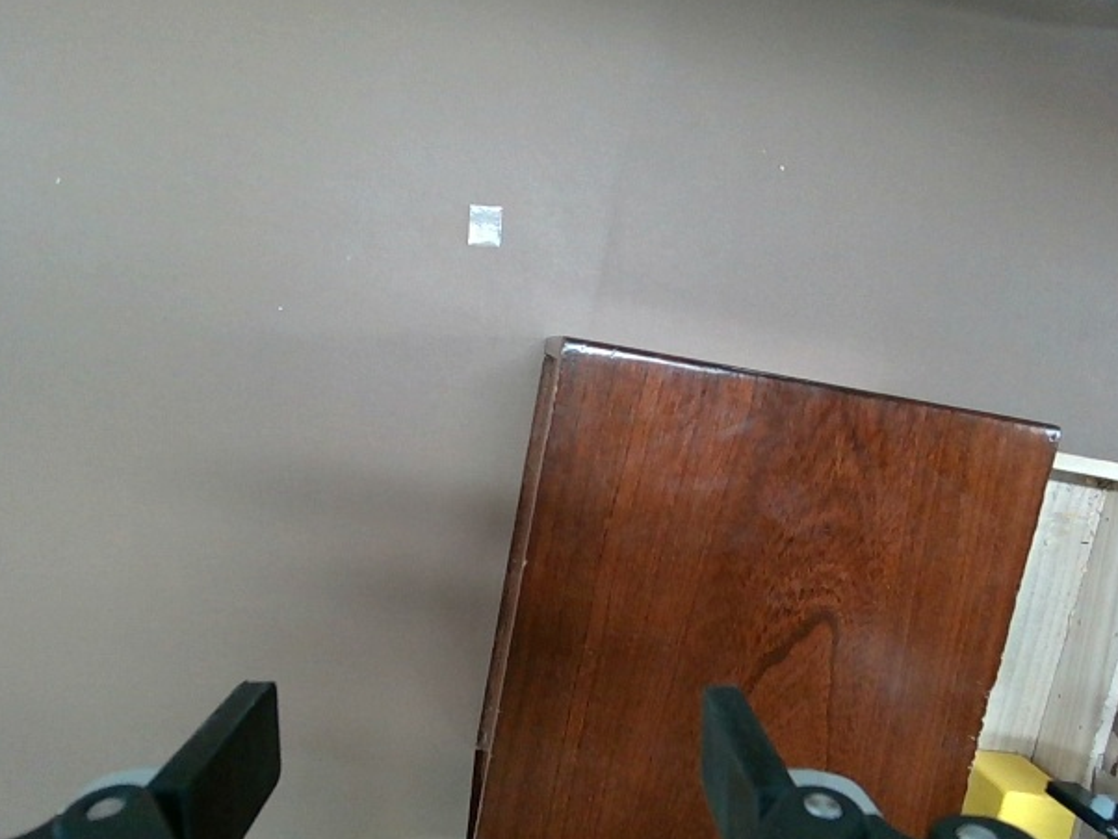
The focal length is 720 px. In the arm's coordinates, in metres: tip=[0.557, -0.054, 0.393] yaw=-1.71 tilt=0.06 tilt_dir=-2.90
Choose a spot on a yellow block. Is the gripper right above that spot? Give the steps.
Yellow block: at (1005, 786)
Going straight down, the gripper lands at: (509, 436)
Gap right in the picture ≈ 0.301 m
Gap up in the picture ≈ -0.199 m
Picture right, in the arm's axes = (cos(yaw), sin(yaw)) = (cos(-1.71), sin(-1.71)) = (-0.139, -0.990)
Picture up, in the arm's axes = (-sin(yaw), cos(yaw)) = (0.990, -0.139)
Move = gap right × picture right + gap up × picture up = 0.301 × (-0.139, -0.990) + (-0.199) × (0.990, -0.139) = (-0.239, -0.270) m
Target = tip + move = (0.557, -0.054) + (-0.239, -0.270) = (0.318, -0.324) m
Length of the move = √((-0.239)² + (-0.270)²) = 0.361 m
Lined up (within 0.02 m)? 0.361 ≥ 0.02, so no
